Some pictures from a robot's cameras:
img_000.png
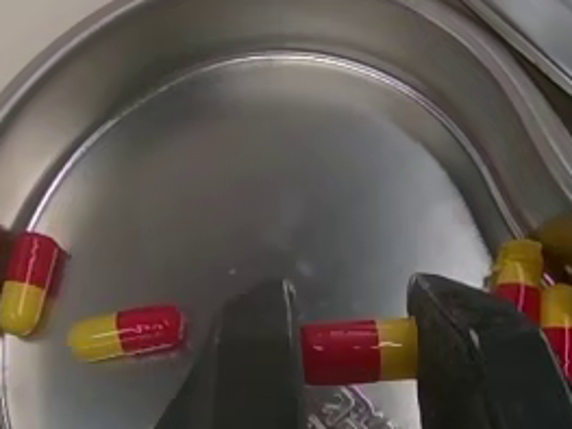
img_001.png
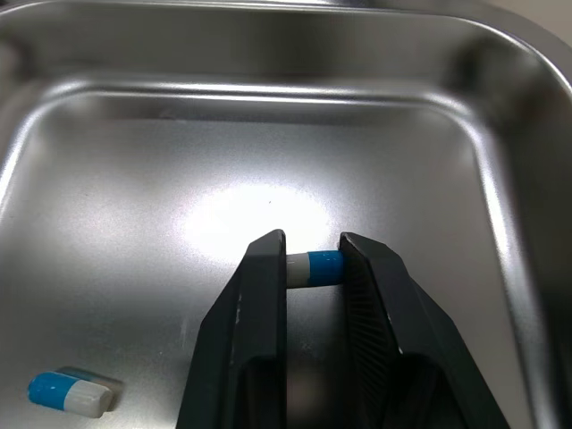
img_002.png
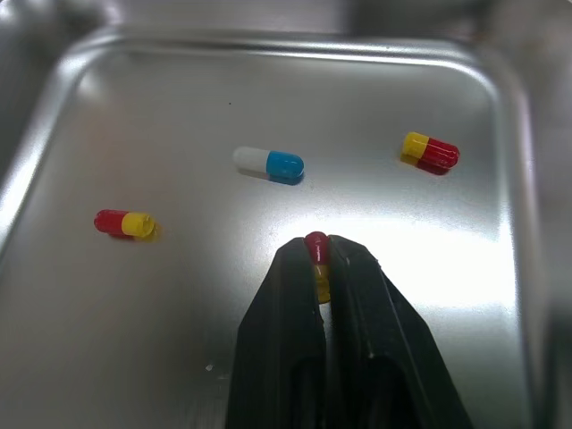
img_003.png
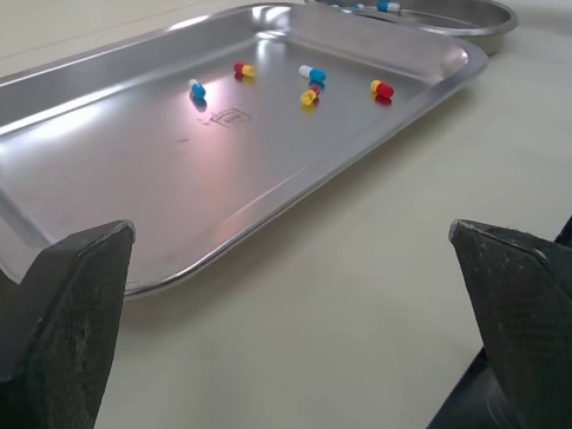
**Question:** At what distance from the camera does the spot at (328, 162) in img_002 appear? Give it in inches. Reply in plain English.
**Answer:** The spot at (328, 162) in img_002 sits about 4.8 inches away.

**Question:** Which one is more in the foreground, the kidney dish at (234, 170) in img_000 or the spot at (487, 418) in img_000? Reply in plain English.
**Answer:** The nearer one is the spot at (487, 418) in img_000.

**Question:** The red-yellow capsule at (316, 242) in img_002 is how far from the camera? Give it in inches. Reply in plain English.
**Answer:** That's 4.0 inches.

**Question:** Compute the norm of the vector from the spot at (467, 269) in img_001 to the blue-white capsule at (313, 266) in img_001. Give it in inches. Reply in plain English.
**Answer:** Looks like 2.0 inches.

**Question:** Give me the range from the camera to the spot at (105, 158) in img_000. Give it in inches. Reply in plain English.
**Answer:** Its depth is about 6.4 inches.

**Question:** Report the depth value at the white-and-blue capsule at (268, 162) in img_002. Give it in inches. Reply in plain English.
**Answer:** Maybe 4.4 inches.

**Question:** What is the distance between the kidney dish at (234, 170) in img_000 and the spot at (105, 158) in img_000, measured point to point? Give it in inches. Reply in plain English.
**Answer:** 1.0 inches

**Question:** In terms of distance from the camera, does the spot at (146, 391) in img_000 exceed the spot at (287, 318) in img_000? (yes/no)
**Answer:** Yes.

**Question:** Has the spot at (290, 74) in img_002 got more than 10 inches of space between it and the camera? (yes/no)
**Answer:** No.

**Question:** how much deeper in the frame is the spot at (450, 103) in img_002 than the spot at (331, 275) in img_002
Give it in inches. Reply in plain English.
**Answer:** 1.2 inches more distance.

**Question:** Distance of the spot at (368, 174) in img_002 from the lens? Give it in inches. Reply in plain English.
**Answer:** Somewhere near 4.6 inches.

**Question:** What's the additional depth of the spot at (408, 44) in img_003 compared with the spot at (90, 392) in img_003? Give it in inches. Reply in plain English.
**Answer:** About 9.9 inches.

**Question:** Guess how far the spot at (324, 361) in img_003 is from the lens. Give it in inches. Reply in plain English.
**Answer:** About 5.8 inches from the camera.

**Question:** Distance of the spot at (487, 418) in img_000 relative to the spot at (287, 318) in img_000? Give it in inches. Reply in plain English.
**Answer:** Around 0.9 inches, point to point.

